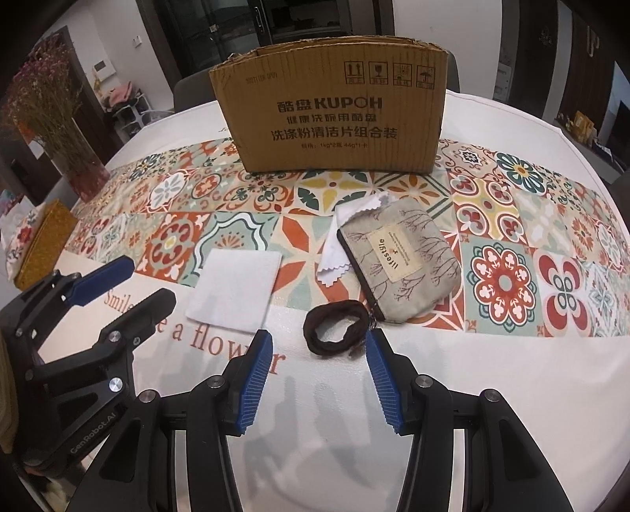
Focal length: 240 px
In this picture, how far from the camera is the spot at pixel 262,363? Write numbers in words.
Ten centimetres.

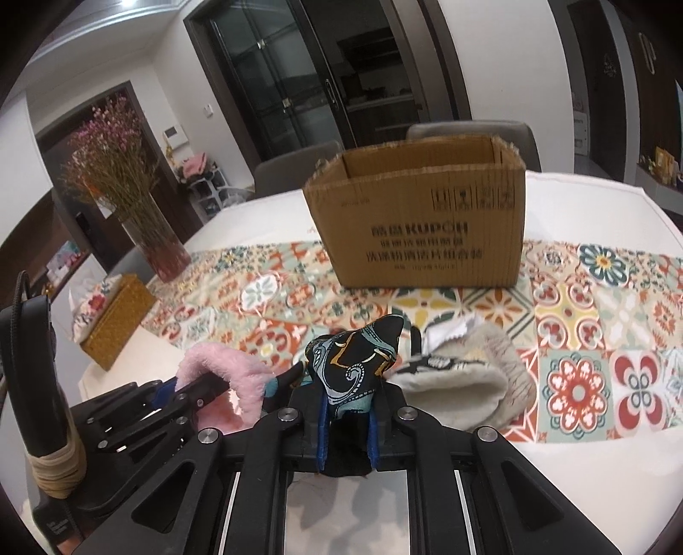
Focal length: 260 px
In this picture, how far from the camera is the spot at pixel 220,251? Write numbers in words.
Sixty-four centimetres.

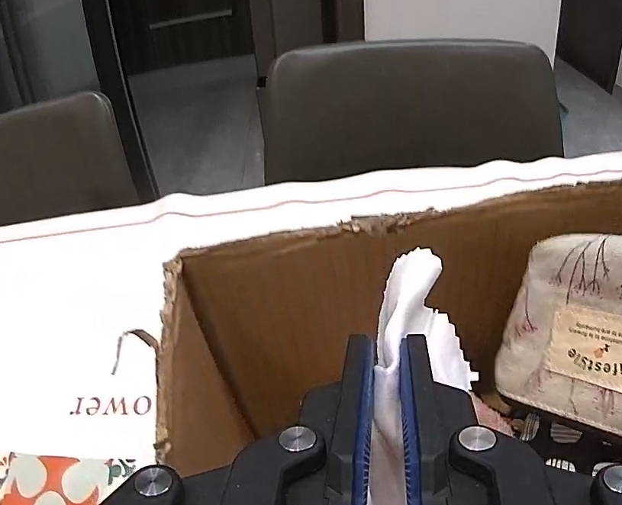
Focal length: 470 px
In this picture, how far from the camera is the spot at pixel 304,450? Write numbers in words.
Eight centimetres.

